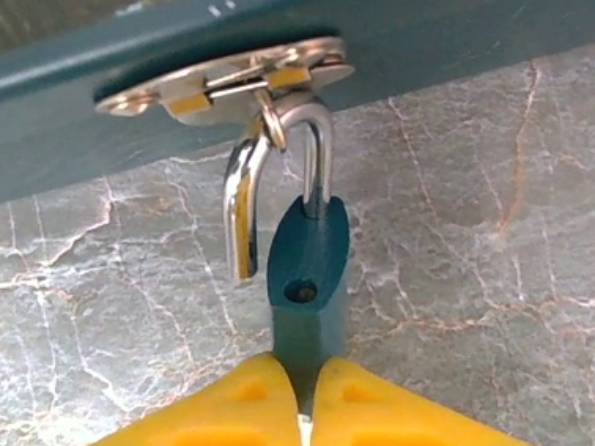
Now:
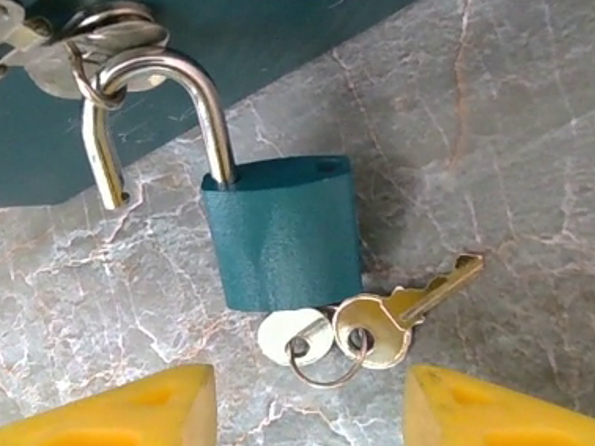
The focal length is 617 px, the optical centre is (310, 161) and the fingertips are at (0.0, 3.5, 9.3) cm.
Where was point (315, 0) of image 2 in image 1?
[445, 58]
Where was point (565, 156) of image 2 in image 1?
out of view
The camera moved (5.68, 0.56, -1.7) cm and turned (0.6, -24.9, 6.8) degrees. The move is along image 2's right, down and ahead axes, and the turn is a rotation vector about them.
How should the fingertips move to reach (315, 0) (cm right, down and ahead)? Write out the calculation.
In image 1: (445, 58)
Lens distortion: small
Corrected for the turn = (445, 58) rotated by (-0.6, 24.9, -6.8) degrees = (760, 6)
Disparity in x = 760 - 315 = 445 px
Pixels from centre = 760 - 310 = 450 px
Depth = (focal length * move right - pixels from centre * move ahead) / disparity = (617 * 5.68 - 450 * (-1.7)) / 445 = (3504.56 - (-765)) / 445 = 4269.56 / 445 = 9.6 cm
Right of the camera = (x - centre x) * depth / focal length = (315 - 310) * 9.6 / 617 = 0.1 cm
Down from the camera = (y - centre y) * depth / focal length = (0 - 161) * 9.6 / 617 = -2.5 cm
From the fingertips = (right, down, depth) - fingertips = (0.1, -2.5, 9.6) - (0.0, 3.5, 9.3) = (0.1, -6.0, 0.3) cm
Between the fingers? no
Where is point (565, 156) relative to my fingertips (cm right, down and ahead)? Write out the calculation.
In image 1: out of view, so can't triangulate
Depth ~ 9.4 cm
Right of the camera = (x - centre x) * depth / focal length = (565 - 310) * 9.4 / 617 = 3.9 cm
Down from the camera = (y - centre y) * depth / focal length = (156 - 161) * 9.4 / 617 = -0.1 cm
From the fingertips = (right, down, depth) - fingertips = (3.9, -0.1, 9.4) - (0.0, 3.5, 9.3) = (3.9, -3.6, 0.1) cm
Between the fingers? no
